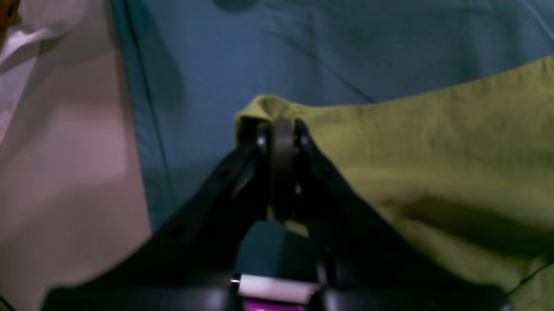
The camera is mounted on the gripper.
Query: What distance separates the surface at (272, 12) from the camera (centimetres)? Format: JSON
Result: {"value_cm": 20.9}
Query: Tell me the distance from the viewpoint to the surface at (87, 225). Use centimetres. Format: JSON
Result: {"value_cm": 20.5}
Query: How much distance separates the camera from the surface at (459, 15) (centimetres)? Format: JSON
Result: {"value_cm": 21.1}
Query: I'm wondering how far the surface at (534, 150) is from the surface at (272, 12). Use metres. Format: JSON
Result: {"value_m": 0.250}
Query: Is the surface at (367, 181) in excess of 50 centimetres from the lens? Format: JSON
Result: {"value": false}
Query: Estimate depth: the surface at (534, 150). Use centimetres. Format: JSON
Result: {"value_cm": 19.0}
